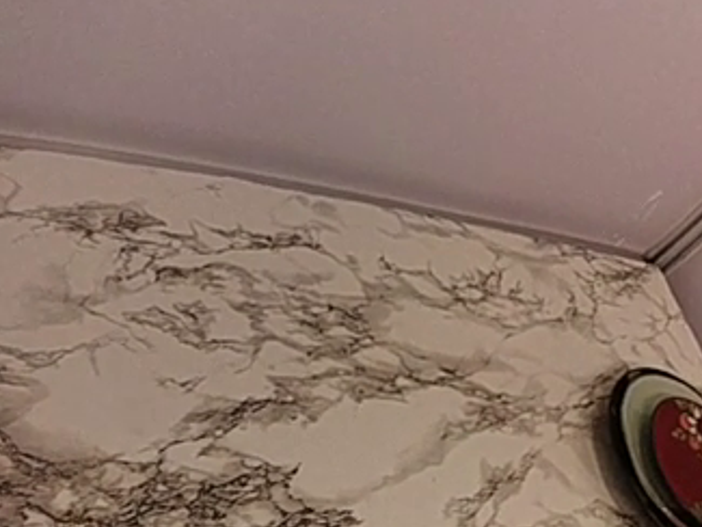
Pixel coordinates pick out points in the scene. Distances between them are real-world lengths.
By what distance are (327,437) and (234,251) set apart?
6.87 inches

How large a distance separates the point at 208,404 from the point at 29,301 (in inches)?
5.74

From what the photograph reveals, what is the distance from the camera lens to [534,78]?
67.0 centimetres

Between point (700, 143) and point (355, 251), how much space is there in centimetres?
45.0

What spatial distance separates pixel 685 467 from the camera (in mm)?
634

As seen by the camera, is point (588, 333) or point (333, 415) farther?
point (588, 333)

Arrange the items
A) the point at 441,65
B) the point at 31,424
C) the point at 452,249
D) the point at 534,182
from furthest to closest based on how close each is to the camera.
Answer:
the point at 534,182, the point at 452,249, the point at 441,65, the point at 31,424

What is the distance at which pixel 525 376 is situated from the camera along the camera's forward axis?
659mm

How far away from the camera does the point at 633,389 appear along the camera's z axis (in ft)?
2.203

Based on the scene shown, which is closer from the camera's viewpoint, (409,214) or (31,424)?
(31,424)

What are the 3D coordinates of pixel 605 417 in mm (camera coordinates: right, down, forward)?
(250, 151, 675)

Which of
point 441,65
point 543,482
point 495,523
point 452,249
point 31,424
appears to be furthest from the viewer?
point 452,249

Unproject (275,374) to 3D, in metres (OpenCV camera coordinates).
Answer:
(-0.057, 0.081, 0.536)

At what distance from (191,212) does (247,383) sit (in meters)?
0.163

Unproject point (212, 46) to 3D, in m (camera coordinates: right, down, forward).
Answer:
(-0.115, -0.174, 0.569)

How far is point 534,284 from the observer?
76.4cm

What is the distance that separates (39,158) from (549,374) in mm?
501

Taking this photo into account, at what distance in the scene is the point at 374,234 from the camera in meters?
0.691

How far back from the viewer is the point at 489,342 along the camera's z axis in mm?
666

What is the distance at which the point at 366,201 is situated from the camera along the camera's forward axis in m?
0.720

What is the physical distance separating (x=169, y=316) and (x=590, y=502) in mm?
389

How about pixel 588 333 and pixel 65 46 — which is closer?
pixel 65 46

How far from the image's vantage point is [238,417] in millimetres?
495
